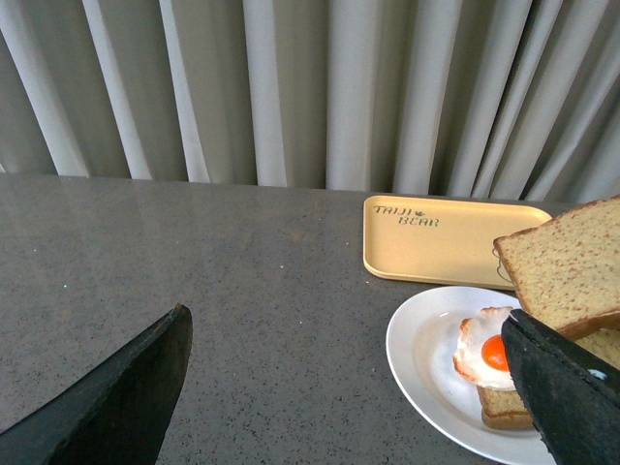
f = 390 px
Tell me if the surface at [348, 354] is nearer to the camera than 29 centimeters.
no
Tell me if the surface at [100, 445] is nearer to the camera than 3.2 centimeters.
no
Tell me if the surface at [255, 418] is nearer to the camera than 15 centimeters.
no
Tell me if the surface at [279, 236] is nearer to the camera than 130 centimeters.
yes
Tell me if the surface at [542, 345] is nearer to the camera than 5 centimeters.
no
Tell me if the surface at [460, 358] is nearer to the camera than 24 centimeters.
no
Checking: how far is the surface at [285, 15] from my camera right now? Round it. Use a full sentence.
From the look of it, the surface at [285, 15] is 56 centimeters from the camera.
